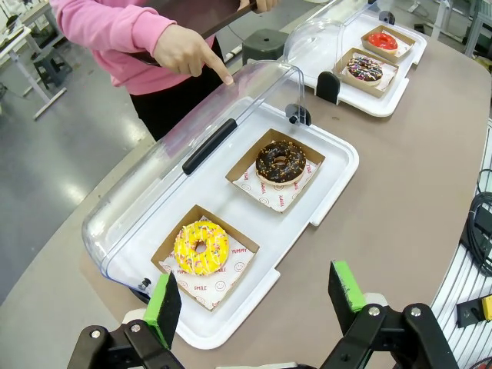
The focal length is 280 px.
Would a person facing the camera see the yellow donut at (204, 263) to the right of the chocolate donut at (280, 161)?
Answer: yes
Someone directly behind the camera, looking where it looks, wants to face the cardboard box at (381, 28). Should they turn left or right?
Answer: right
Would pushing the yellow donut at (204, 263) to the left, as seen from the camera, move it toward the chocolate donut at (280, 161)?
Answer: no
